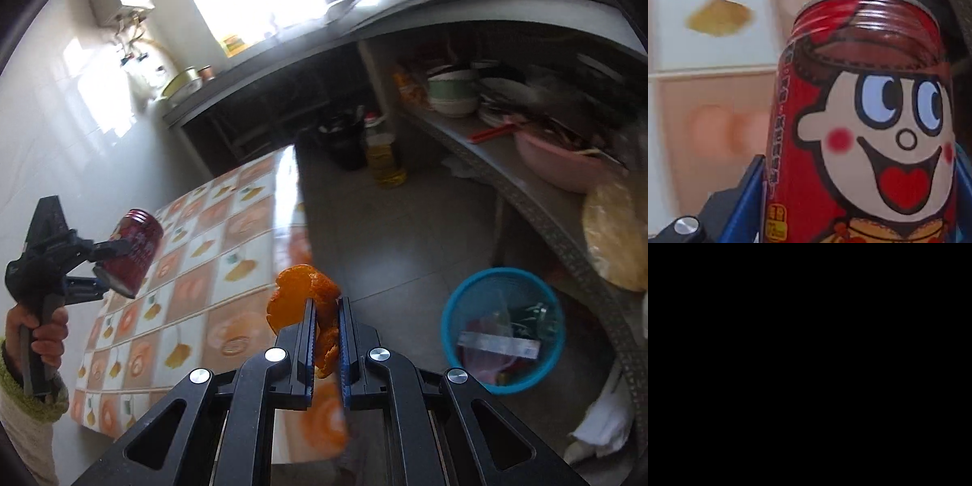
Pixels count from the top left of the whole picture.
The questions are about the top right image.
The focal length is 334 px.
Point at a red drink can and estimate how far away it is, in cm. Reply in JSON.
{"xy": [863, 143], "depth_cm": 9.0}
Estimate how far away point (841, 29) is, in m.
0.104
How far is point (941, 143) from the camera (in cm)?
9.9
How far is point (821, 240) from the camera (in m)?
0.082
